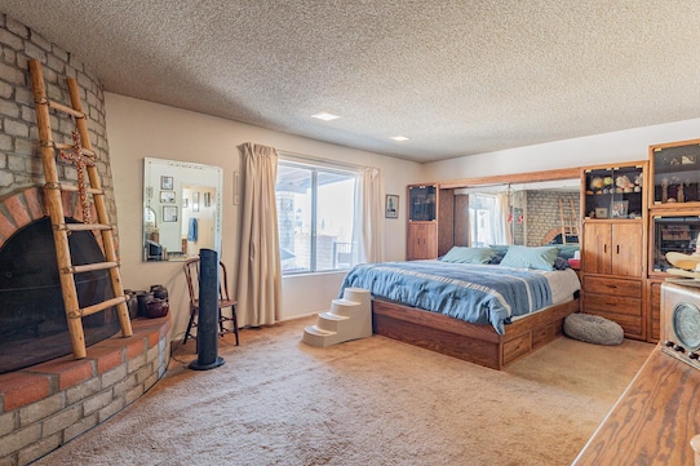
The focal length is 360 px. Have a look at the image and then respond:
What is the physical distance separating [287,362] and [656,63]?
3839mm

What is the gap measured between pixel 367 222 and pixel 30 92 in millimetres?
4039

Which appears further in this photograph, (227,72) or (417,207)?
(417,207)

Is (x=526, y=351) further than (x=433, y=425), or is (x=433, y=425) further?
(x=526, y=351)

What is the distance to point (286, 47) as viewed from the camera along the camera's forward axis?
8.38 feet

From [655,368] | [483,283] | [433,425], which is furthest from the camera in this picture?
[483,283]

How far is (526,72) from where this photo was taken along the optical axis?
2799 mm

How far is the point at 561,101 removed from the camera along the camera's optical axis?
11.0 feet

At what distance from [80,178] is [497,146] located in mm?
4880

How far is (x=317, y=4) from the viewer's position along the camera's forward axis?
2052 millimetres

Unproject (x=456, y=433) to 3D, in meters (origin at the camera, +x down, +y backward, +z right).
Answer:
(1.20, -2.16, 0.65)

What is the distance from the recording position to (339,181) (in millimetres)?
5593

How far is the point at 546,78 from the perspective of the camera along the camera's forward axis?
2.87 metres

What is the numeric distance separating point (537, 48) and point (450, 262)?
3249mm

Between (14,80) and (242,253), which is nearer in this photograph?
(14,80)

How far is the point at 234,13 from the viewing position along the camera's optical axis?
219 cm

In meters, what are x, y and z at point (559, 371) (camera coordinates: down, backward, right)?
(1.20, -3.07, 1.83)

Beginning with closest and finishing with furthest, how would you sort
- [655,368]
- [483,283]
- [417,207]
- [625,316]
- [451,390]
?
[655,368], [451,390], [483,283], [625,316], [417,207]

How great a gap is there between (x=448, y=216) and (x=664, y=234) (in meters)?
2.90

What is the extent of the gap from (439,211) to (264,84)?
3.64 metres

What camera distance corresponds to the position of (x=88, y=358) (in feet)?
7.66

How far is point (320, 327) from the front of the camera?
3976mm

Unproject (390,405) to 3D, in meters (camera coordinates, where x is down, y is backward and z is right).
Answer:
(1.19, -2.51, 0.29)
